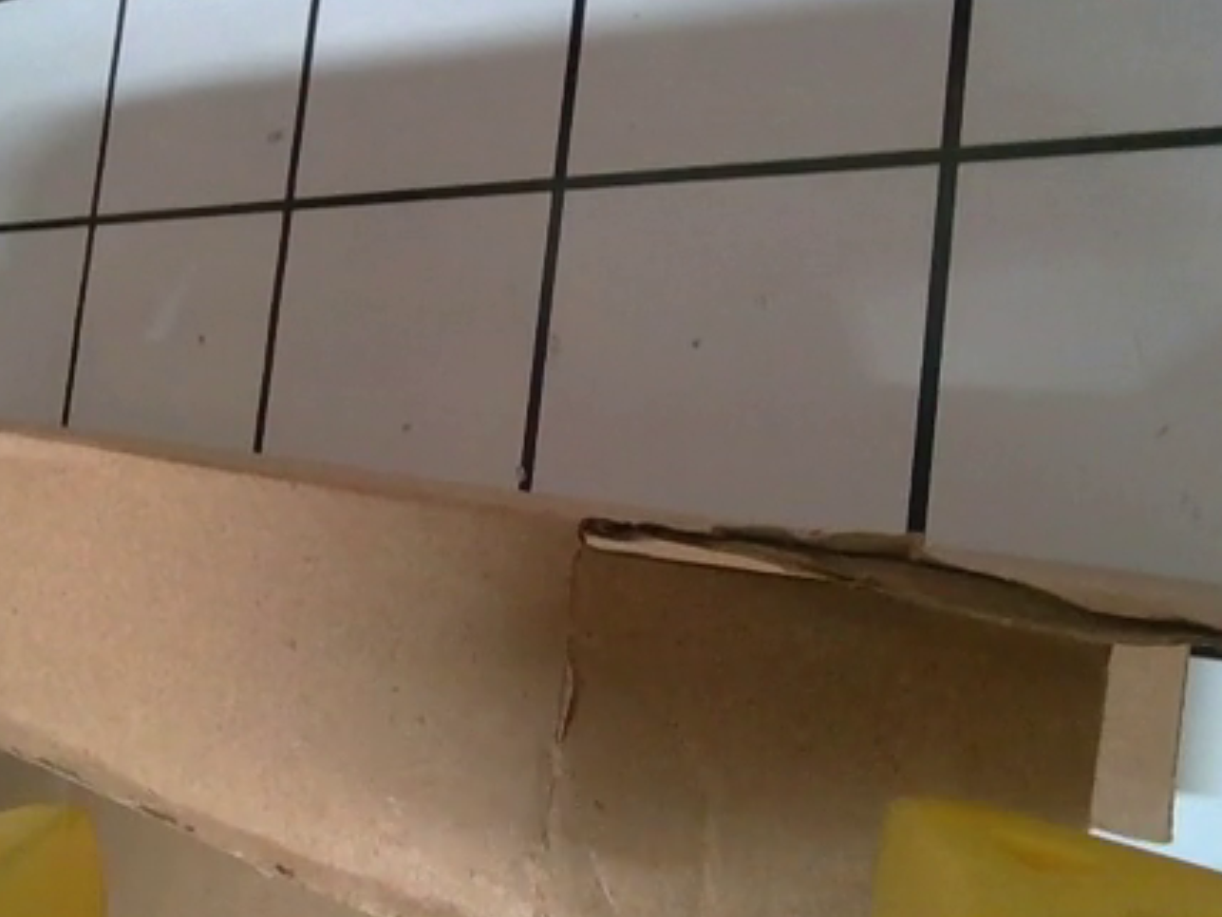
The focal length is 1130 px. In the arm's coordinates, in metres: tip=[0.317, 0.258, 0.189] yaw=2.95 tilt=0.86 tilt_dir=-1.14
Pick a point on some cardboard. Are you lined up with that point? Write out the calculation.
Cardboard: pixel (596, 750)
Going straight down, the gripper lands at: (621, 827)
Error right in the image ≈ -0.002 m
Error up in the image ≈ 0.008 m
Image right, in the arm's axes = (cos(yaw), sin(yaw)) = (cos(2.95), sin(2.95)) = (-0.982, 0.190)
Image up, in the arm's axes = (-sin(yaw), cos(yaw)) = (-0.190, -0.982)
Move = error right × image right + error up × image up = -0.002 × (-0.982, 0.190) + 0.008 × (-0.190, -0.982) = (0.000, -0.008) m
Target = tip + move = (0.317, 0.258) + (0.000, -0.008) = (0.317, 0.250) m
Distance to move = √(0.000² + (-0.008)²) = 0.008 m
Lined up (within 0.02 m)? 0.008 < 0.02, so yes
